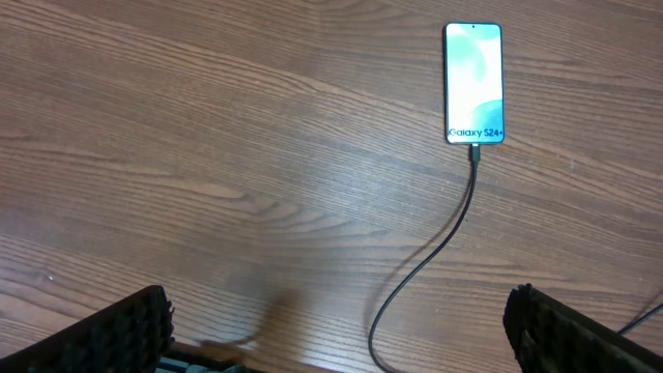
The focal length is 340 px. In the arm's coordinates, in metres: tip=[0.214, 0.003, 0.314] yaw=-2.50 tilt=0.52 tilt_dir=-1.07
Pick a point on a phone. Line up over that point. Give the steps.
Phone: at (472, 37)
Spot straight below the gripper: (310, 229)
Error right in the image ≈ 0.203 m
Error up in the image ≈ 0.245 m
Image right, in the arm's axes = (cos(yaw), sin(yaw)) = (cos(-2.50), sin(-2.50)) = (-0.801, -0.598)
Image up, in the arm's axes = (-sin(yaw), cos(yaw)) = (0.598, -0.801)
Move = error right * image right + error up * image up = 0.203 * (-0.801, -0.598) + 0.245 * (0.598, -0.801) = (-0.016, -0.318) m
New position = tip + move = (0.214, 0.003) + (-0.016, -0.318) = (0.198, -0.315) m
Distance to move = sqrt((-0.016)^2 + (-0.318)^2) = 0.318 m
Lined up before moving (within 0.02 m)? 0.318 >= 0.02, so no
